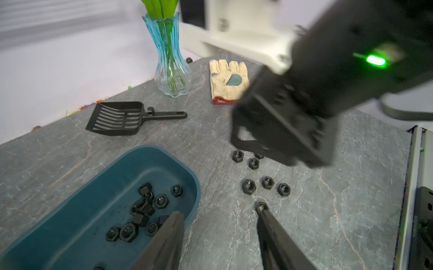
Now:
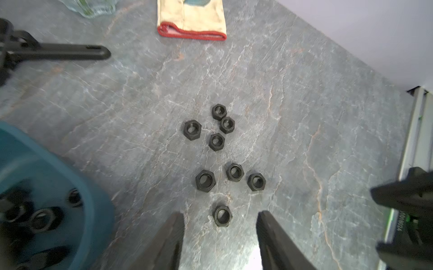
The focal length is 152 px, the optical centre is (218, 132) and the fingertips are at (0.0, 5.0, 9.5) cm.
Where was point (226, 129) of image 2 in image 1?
[259, 155]
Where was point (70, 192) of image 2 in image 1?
[174, 187]
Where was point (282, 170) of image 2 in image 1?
[302, 183]
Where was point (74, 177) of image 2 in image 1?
[189, 170]
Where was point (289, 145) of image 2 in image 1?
[306, 167]
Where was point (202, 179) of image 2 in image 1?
[248, 185]
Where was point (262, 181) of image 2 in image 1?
[288, 188]
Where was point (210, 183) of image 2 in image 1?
[252, 188]
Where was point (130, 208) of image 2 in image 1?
[204, 201]
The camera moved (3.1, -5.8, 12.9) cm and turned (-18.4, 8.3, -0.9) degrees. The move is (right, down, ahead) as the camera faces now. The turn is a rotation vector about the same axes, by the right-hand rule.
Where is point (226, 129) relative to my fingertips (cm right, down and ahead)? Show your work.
In image 1: (259, 155)
Lens distortion: small, but non-square pixels can throw off triangulation
Depth by eye ≈ 22.0 cm
Right of the camera = (x - centre x) * depth / focal length = (226 - 218) * 22.0 / 152 = 1.2 cm
Down from the camera = (y - centre y) * depth / focal length = (129 - 132) * 22.0 / 152 = -0.4 cm
From the fingertips = (right, down, depth) - fingertips = (1.2, -0.4, 22.0) - (0.0, 5.0, 9.5) = (1.2, -5.4, 12.5) cm
Between the fingers? no
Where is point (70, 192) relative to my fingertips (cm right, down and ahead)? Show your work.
In image 1: (174, 187)
Lens distortion: small
Corrected for the turn = (174, 187) rotated by (18.4, -8.3, 0.9) degrees = (152, 136)
Shift in x = 152 - 70 = 82 px
Pixels from centre = 152 - 218 = -66 px
Depth = (focal length * move right - pixels from centre * move ahead) / shift = (152 * 3.1 - (-66) * 12.9) / 82 = (471.2 - (-851.4)) / 82 = 1322.6 / 82 = 16.1 cm
Right of the camera ≈ -15.7 cm
Down from the camera ≈ 5.9 cm
From the fingertips = (right, down, depth) - fingertips = (-15.7, 5.9, 16.1) - (0.0, 5.0, 9.5) = (-15.7, 0.9, 6.6) cm
Between the fingers? no
